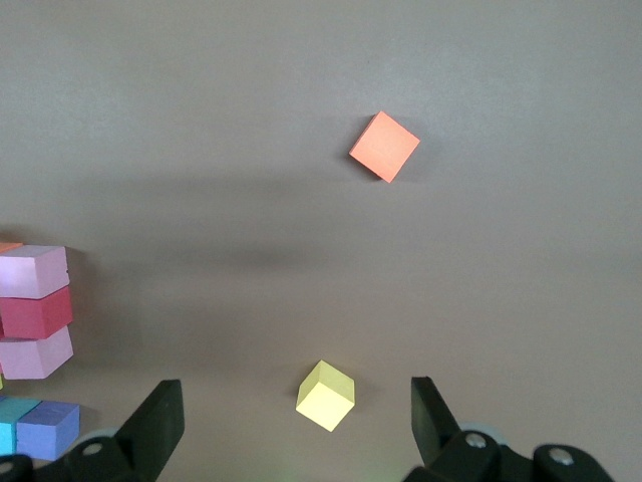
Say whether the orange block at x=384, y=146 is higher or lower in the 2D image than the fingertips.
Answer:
Higher
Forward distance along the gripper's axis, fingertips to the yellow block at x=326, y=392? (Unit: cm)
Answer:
36.5cm
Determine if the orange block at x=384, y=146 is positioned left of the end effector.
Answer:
No
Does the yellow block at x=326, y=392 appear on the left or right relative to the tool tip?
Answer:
Right
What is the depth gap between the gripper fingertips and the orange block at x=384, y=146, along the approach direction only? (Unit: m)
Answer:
0.316m
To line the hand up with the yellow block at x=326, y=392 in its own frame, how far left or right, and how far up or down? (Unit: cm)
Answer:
1.9cm right / 19.6cm down
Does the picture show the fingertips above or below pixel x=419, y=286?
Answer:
Below
